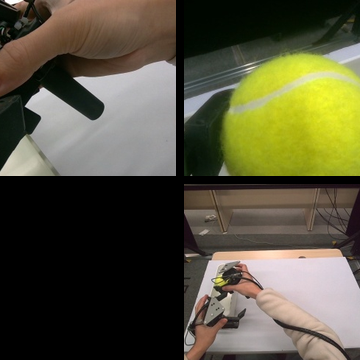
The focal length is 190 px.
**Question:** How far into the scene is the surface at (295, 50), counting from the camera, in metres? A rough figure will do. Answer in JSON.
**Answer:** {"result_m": 1.4}

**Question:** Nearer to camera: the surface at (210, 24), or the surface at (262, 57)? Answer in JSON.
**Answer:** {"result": "surface at (210, 24)"}

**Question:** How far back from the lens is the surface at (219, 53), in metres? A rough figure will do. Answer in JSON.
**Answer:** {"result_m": 1.4}

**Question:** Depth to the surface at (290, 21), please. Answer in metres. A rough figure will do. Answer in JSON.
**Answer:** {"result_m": 1.2}

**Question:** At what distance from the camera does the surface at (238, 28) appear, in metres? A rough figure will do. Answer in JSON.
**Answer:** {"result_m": 1.1}

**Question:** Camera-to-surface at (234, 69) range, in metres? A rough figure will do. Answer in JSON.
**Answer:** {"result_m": 1.3}

